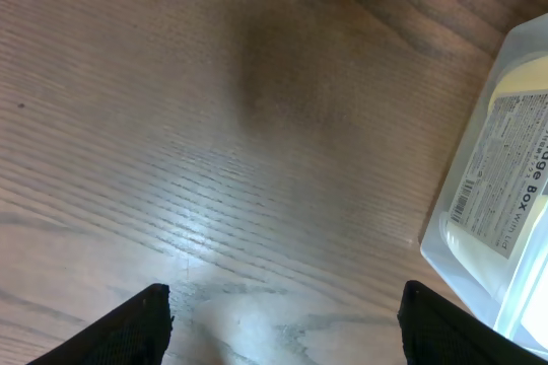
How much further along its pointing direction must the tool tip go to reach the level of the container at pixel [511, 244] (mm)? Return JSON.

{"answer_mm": 49}

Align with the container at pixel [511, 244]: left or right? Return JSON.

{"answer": "right"}

